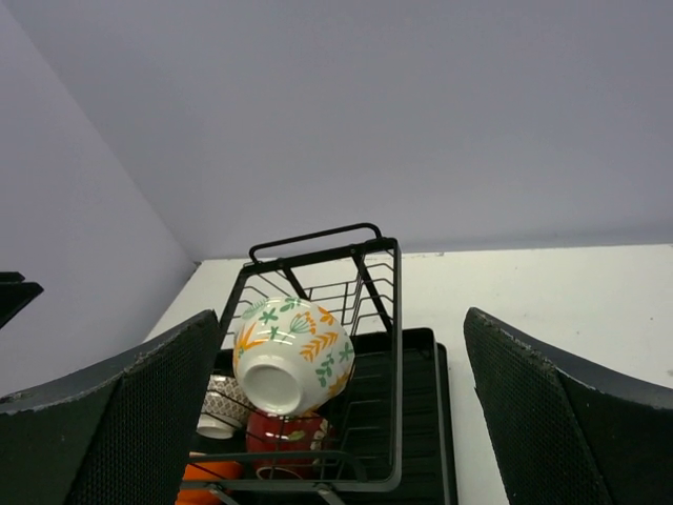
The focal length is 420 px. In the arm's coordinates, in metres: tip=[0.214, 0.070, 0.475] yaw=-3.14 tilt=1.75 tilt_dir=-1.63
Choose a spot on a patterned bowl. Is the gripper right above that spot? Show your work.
Patterned bowl: at (292, 351)
Going straight down, the gripper lands: below the picture
Error right in the picture ≈ -0.093 m
Error up in the picture ≈ 0.108 m
Picture right, in the arm's axes = (cos(yaw), sin(yaw)) = (cos(-3.14), sin(-3.14)) = (-1.000, -0.002)
Picture up, in the arm's axes = (-sin(yaw), cos(yaw)) = (0.002, -1.000)
Move = error right × picture right + error up × picture up = -0.093 × (-1.000, -0.002) + 0.108 × (0.002, -1.000) = (0.093, -0.108) m
Goal = tip + move = (0.214, 0.070) + (0.093, -0.108) = (0.307, -0.038) m
Length of the move = √(0.093² + (-0.108)²) = 0.143 m
Lined up (within 0.02 m)? 0.143 ≥ 0.02, so no
